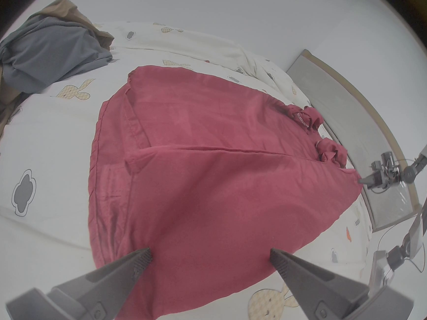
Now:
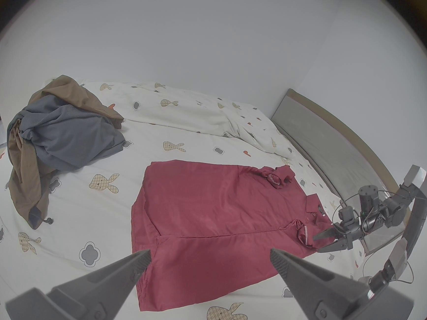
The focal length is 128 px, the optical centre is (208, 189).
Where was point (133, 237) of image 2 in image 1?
[96, 151]
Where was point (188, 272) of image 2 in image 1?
[212, 219]
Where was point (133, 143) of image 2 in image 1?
[121, 59]
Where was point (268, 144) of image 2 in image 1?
[287, 90]
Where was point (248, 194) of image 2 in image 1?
[278, 126]
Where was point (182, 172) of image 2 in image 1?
[190, 80]
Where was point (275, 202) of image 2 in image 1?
[305, 144]
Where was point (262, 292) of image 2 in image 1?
[314, 257]
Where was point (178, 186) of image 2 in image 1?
[185, 90]
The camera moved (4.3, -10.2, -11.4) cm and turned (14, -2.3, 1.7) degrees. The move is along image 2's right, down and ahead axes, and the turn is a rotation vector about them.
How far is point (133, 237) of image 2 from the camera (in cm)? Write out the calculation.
Same point in image 1: (96, 151)
Lens distortion: too large to triangulate
Depth by eye: about 21.7 cm
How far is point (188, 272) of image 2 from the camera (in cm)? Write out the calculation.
Same point in image 1: (212, 219)
Lens distortion: too large to triangulate
Depth by eye: about 19.9 cm
